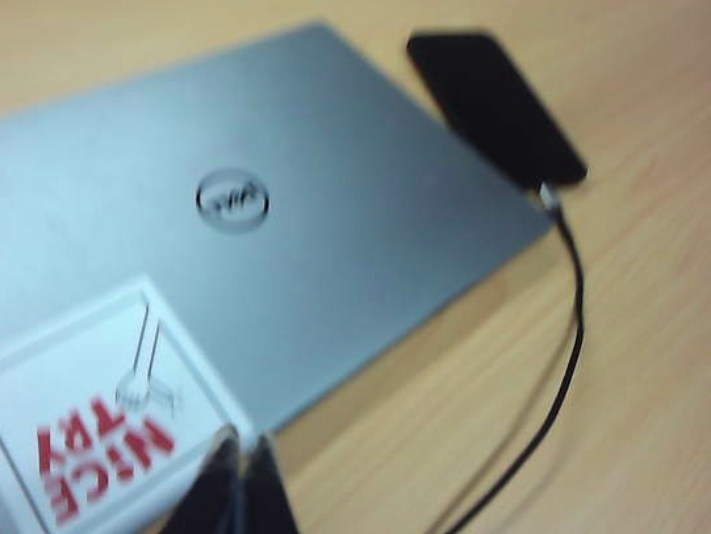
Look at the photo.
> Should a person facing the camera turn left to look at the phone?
Yes.
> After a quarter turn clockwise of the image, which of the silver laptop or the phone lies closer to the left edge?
The silver laptop.
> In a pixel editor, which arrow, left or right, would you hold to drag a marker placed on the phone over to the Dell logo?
Left.
